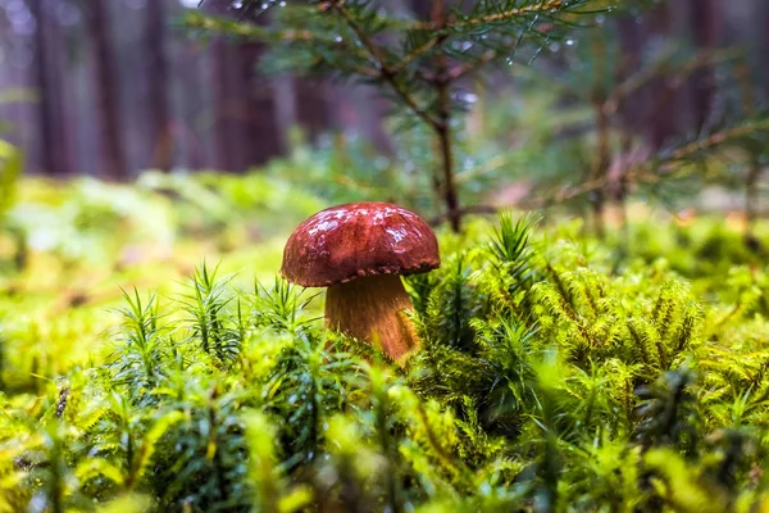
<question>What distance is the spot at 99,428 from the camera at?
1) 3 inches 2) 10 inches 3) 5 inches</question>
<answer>2) 10 inches</answer>
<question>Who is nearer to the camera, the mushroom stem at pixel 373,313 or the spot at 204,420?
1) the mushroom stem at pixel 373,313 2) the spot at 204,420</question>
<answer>2) the spot at 204,420</answer>
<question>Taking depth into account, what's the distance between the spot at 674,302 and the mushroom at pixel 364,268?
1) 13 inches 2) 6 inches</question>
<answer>2) 6 inches</answer>
